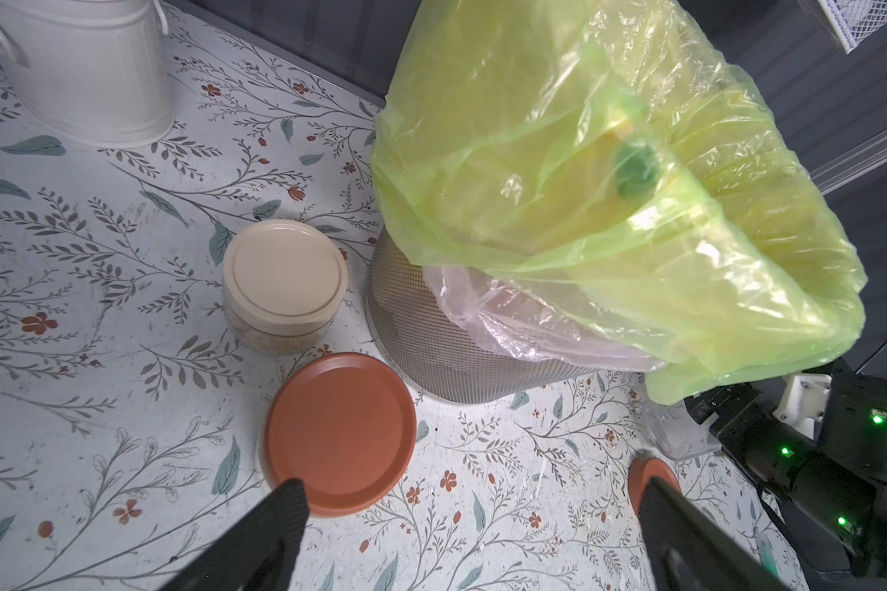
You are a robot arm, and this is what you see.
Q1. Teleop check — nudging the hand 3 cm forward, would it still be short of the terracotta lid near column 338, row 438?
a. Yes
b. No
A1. a

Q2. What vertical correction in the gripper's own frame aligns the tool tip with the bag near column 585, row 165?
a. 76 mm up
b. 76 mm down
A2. a

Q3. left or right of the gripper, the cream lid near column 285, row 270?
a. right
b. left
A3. b

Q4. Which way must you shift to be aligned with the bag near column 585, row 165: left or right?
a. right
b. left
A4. a

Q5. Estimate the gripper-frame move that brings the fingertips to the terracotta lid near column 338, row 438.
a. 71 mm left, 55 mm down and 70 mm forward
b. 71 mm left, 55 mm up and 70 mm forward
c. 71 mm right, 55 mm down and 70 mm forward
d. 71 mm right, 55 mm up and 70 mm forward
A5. a

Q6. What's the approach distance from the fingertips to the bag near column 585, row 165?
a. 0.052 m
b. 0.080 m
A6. a

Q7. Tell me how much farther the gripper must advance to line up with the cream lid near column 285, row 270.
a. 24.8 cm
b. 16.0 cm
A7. b

